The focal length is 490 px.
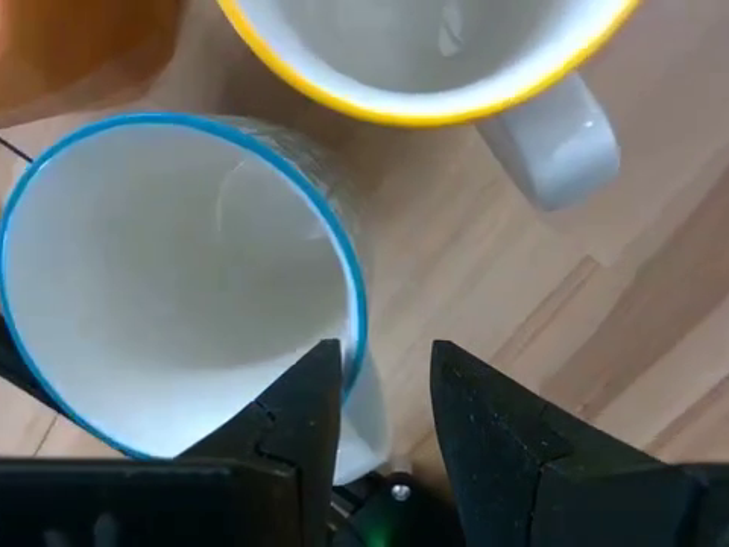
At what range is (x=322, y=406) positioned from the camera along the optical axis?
7.4 centimetres

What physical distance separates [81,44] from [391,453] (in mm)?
248

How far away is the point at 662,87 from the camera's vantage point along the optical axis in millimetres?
218

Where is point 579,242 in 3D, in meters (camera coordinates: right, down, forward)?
(0.104, -0.015, 0.241)

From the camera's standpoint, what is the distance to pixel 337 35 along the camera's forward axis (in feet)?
0.599

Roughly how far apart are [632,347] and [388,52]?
0.622 ft

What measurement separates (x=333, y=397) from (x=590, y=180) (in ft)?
0.223

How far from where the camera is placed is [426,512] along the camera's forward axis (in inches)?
11.00

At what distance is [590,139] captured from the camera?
0.320 ft

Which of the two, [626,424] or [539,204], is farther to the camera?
[626,424]

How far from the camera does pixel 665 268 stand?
0.242m

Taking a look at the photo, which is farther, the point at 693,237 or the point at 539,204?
the point at 693,237

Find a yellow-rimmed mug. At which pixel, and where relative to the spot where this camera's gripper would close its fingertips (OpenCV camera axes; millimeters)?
(436,61), offset (21, -100, 77)

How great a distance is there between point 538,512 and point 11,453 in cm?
37.3

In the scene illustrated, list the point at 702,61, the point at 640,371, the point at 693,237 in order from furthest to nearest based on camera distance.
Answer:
the point at 640,371 > the point at 693,237 > the point at 702,61

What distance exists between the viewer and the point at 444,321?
260 mm

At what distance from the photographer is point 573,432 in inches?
2.62

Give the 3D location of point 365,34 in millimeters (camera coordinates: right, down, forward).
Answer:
(0, -91, 187)
